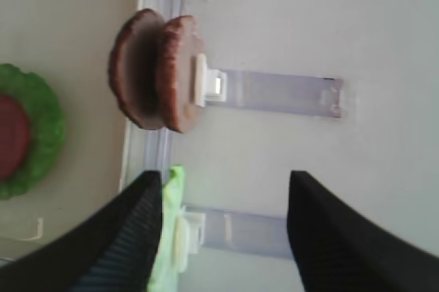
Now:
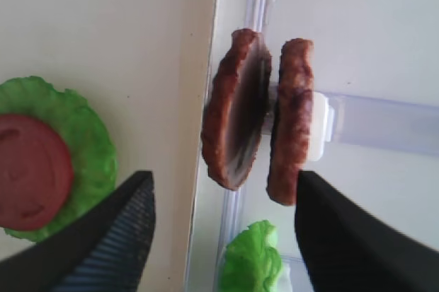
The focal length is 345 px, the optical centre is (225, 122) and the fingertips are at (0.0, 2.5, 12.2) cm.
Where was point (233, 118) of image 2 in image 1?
[129, 59]
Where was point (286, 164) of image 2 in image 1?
[163, 84]
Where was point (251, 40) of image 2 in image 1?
[146, 11]
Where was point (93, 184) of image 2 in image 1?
[45, 145]
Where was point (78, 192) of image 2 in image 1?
[34, 154]
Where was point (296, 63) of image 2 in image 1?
[171, 21]
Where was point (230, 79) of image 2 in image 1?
[125, 31]
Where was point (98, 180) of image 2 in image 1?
[49, 142]
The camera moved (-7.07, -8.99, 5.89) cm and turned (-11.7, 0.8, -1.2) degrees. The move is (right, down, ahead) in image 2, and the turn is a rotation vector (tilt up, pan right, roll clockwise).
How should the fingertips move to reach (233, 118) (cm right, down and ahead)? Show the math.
Match in image 1: (129, 59)
Lens distortion: small
Without the rotation = (129, 59) rotated by (11.7, -0.8, 1.2) degrees = (120, -20)
Parallax in y = -20 - 118 = -138 px
Pixels from centre = -20 - 122 = -142 px
Depth = (focal length * move down - pixels from centre * move ahead) / parallax = (345 * (-8.99) - (-142) * 5.89) / (-138) = (-3101.55 - (-836.38)) / (-138) = -2265.17 / (-138) = 16.4 cm
Right of the camera = (x - centre x) * depth / focal length = (233 - 225) * 16.4 / 345 = 0.4 cm
Down from the camera = (y - centre y) * depth / focal length = (118 - 122) * 16.4 / 345 = -0.2 cm
Offset = (right, down, depth) - fingertips = (0.4, -0.2, 16.4) - (0.0, 2.5, 12.2) = (0.4, -2.7, 4.2) cm
Between the fingers? no
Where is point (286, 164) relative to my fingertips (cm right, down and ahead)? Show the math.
Match in image 1: (163, 84)
Lens distortion: small
Without the rotation = (163, 84) rotated by (11.7, -0.8, 1.2) degrees = (157, 8)
Parallax in y = 8 - 164 = -156 px
Pixels from centre = 8 - 122 = -114 px
Depth = (focal length * move down - pixels from centre * move ahead) / parallax = (345 * (-8.99) - (-114) * 5.89) / (-156) = (-3101.55 - (-671.46)) / (-156) = -2430.09 / (-156) = 15.6 cm
Right of the camera = (x - centre x) * depth / focal length = (286 - 225) * 15.6 / 345 = 2.8 cm
Down from the camera = (y - centre y) * depth / focal length = (164 - 122) * 15.6 / 345 = 1.9 cm
Offset = (right, down, depth) - fingertips = (2.8, 1.9, 15.6) - (0.0, 2.5, 12.2) = (2.8, -0.6, 3.4) cm
Between the fingers? no
